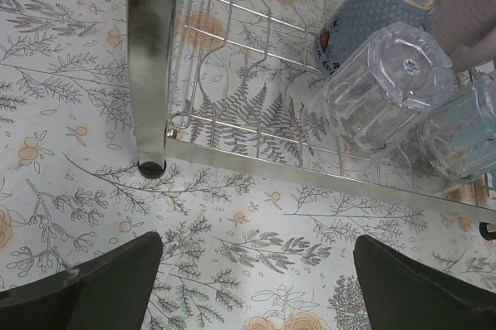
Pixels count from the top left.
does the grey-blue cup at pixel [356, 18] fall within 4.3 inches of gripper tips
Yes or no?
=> No
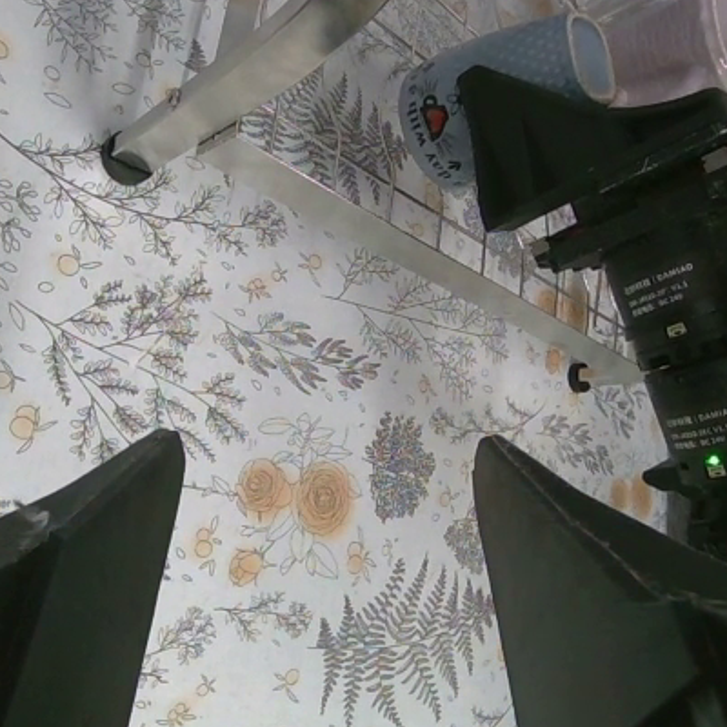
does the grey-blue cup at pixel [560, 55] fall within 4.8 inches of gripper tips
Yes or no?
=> No
